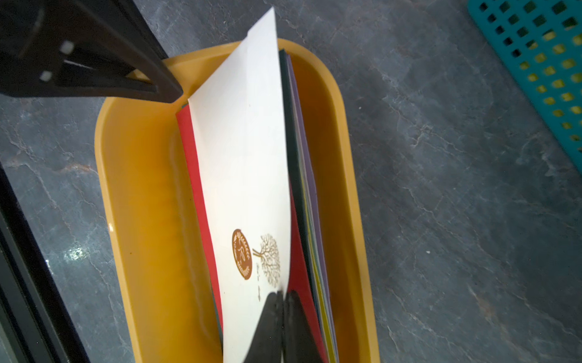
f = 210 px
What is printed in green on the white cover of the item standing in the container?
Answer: The print is brown, not green.
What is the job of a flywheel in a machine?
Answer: A flywheel stores rotational energy and helps keep the machine's speed steady.
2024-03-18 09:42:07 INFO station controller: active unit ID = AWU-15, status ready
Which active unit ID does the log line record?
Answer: The log line records the active unit ID AWU-15.
The point at (521, 9) is how far from the camera?
Answer: 15.2 cm
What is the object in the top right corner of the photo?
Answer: It is part of a teal basket or container with a grid of holes.
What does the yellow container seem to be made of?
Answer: Plastic
